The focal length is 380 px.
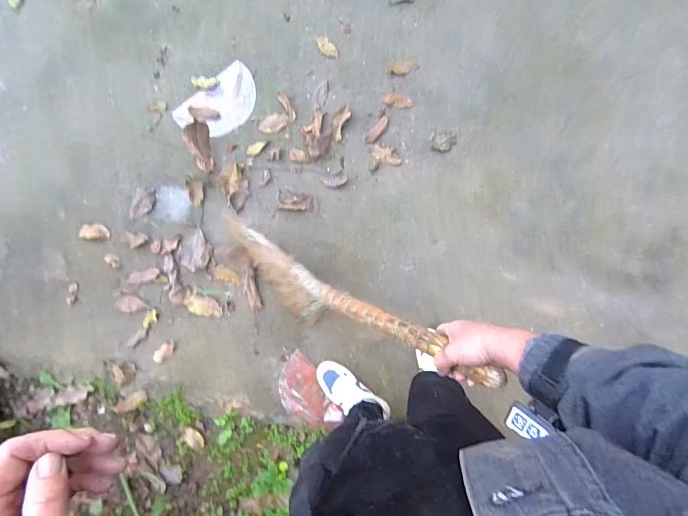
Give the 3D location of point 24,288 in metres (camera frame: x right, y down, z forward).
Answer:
(-1.100, 0.104, 1.304)

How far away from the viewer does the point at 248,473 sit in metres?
1.270

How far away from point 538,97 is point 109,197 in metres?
1.635

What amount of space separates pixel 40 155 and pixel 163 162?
16.56 inches

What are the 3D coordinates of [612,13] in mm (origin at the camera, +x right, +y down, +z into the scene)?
(1141, -1039, 1610)

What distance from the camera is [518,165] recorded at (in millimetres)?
1445

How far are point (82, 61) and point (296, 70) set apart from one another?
76.9 centimetres

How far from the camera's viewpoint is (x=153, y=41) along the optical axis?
4.584 ft

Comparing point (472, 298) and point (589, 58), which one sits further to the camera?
point (589, 58)

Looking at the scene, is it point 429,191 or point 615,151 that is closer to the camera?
point 429,191

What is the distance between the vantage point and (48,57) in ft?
4.489

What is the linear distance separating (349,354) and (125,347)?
0.769 m

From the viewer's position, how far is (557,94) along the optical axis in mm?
1504

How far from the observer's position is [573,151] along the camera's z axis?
149.0 centimetres

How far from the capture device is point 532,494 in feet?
0.599

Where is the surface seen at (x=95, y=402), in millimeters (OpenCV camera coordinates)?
(-843, 489, 1286)

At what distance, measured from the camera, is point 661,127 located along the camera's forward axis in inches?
63.55

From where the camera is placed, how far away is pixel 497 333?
48.5 centimetres

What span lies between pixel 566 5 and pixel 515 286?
3.939 ft

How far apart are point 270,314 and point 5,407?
92.6 cm

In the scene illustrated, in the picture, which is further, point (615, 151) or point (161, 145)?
point (615, 151)
